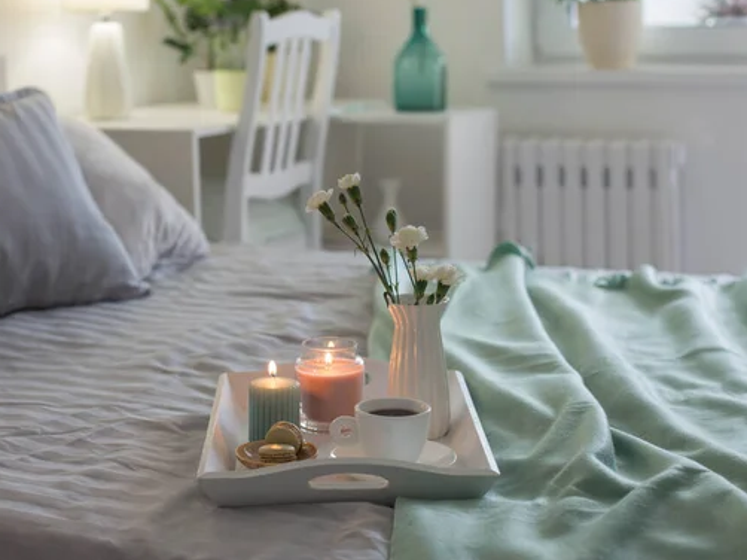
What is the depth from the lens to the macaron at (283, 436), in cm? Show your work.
Edge pixels: (266, 433), (303, 443)
True size across the view ~ 3.7 cm
Size in pixels = sqrt((303 - 266)**2 + (443 - 433)**2) = 38 px
Focal length ~ 1280 px
Depth = focal length * true size / size in pixels = 1280 * 3.7 / 38 = 124.6 cm
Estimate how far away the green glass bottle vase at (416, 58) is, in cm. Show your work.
Edge pixels: (419, 5), (419, 111)
True size across the view ~ 26.5 cm
Size in pixels = 111 - 5 = 106 px
Depth = focal length * true size / size in pixels = 1280 * 26.5 / 106 = 320.0 cm
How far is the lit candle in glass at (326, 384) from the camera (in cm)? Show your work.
Edge pixels: (326, 337), (326, 432)
True size across the view ~ 10.0 cm
Size in pixels = 432 - 337 = 95 px
Depth = focal length * true size / size in pixels = 1280 * 10.0 / 95 = 134.7 cm
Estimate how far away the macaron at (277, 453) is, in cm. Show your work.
Edge pixels: (257, 453), (297, 453)
True size across the view ~ 3.7 cm
Size in pixels = 297 - 257 = 40 px
Depth = focal length * true size / size in pixels = 1280 * 3.7 / 40 = 118.4 cm
